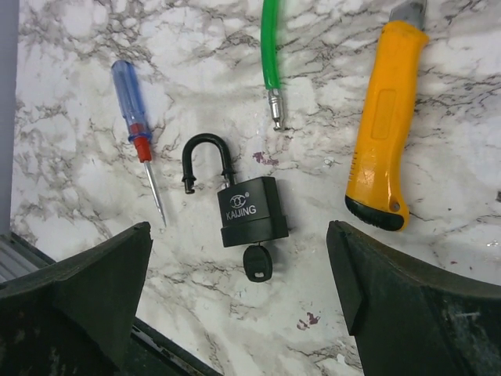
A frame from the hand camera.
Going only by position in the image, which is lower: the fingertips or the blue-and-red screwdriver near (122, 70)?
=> The fingertips.
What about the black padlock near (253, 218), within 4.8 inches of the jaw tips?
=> yes
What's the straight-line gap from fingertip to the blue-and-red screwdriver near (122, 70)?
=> 274 millimetres.
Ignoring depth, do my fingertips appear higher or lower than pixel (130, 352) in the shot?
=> Higher.
